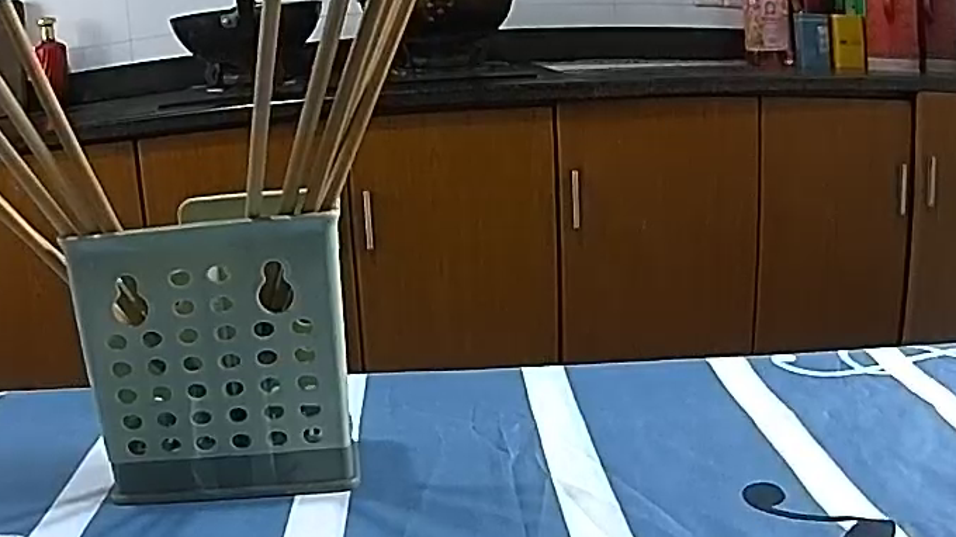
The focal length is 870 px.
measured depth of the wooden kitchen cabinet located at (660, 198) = 154.9 cm
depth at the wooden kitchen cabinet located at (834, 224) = 156.6 cm
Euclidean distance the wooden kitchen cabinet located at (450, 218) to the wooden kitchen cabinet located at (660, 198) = 40.2 cm
